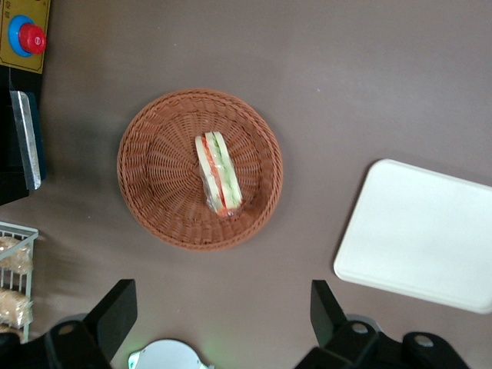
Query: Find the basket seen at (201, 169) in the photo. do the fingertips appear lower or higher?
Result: Lower.
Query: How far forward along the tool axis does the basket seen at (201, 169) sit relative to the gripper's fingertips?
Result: 354 mm.
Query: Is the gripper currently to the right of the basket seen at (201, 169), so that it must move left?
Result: yes
